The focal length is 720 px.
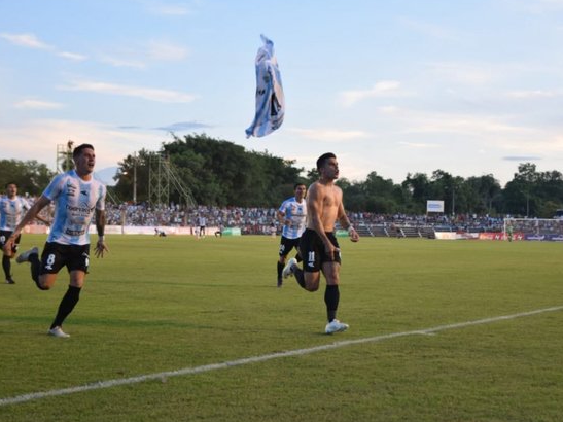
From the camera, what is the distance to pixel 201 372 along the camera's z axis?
6607mm

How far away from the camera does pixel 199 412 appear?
205 inches

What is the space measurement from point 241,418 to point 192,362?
2.07 meters

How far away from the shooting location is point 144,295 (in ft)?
45.0

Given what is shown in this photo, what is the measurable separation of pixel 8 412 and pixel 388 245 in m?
44.9

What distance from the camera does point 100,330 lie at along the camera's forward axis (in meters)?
9.14

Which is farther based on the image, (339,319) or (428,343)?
(339,319)

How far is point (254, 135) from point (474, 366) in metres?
22.8

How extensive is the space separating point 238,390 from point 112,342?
9.27 feet

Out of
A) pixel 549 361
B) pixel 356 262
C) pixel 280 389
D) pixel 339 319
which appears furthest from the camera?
pixel 356 262

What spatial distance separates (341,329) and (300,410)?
3.79 m

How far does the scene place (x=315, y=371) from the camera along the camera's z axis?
6701 millimetres

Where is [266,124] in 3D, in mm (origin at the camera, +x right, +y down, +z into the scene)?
(-619, -3489, 28998)

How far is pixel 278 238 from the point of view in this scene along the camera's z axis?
66.2 m

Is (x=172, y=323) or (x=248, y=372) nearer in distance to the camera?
(x=248, y=372)

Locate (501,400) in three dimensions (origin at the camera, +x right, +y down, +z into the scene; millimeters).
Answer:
(1730, 1492, 5635)

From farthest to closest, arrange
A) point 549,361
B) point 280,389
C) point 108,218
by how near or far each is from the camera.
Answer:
point 108,218 > point 549,361 > point 280,389

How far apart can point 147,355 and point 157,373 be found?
930 millimetres

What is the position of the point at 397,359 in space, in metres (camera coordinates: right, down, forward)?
(1.18, 1.50, 7.27)

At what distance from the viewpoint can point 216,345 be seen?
8.10 meters

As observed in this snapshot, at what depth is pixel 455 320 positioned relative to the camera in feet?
34.2

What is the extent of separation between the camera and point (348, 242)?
5552 cm

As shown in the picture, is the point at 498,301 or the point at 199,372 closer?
the point at 199,372
